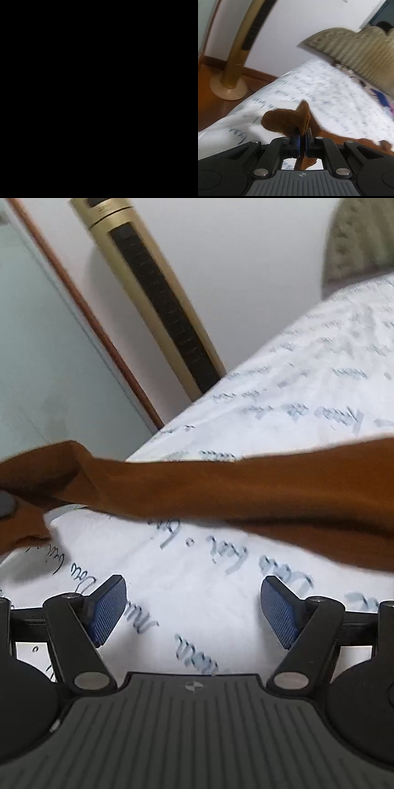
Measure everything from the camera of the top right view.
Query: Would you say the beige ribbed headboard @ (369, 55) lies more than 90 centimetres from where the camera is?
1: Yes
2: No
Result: 1
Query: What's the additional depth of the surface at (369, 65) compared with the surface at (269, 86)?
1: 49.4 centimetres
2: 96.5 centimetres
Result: 2
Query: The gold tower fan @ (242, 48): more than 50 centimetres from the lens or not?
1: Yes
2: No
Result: 1
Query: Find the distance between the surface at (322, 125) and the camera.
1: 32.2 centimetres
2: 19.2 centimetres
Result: 1
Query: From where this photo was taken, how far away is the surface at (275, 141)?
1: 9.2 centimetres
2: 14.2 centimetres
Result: 1
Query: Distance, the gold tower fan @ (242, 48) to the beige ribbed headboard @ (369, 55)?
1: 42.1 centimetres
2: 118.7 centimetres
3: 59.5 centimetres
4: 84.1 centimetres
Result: 2
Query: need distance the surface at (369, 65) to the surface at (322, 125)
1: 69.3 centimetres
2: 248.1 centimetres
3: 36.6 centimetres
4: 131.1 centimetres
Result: 4
